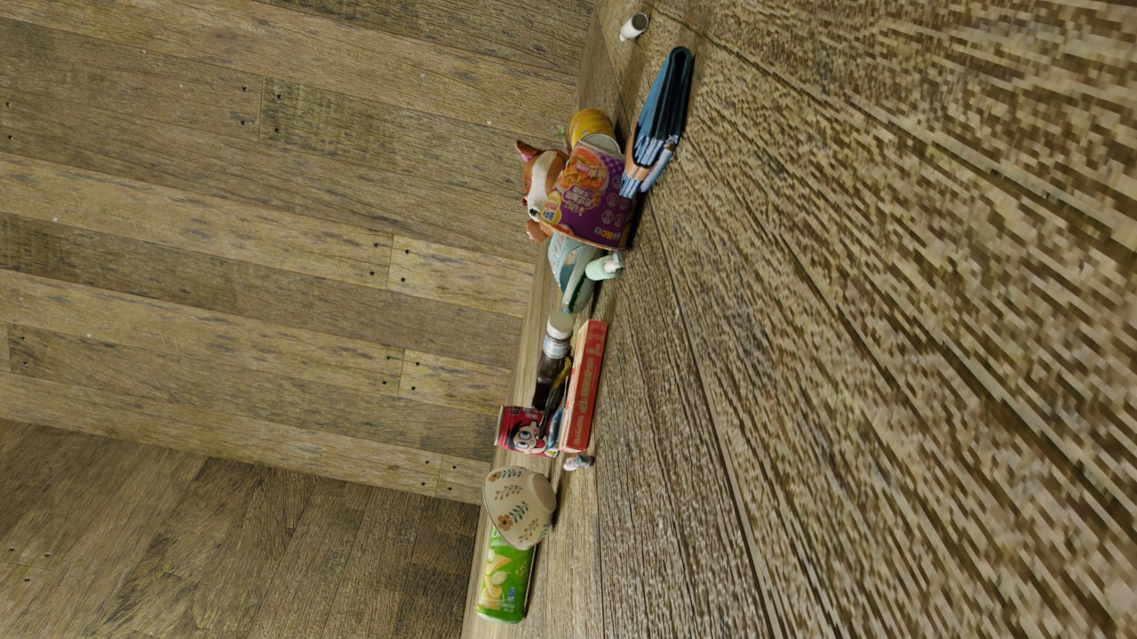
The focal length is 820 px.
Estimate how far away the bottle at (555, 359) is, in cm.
118.1
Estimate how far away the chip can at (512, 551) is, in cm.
121.6
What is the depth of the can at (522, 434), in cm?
120.1
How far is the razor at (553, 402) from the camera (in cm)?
111.7
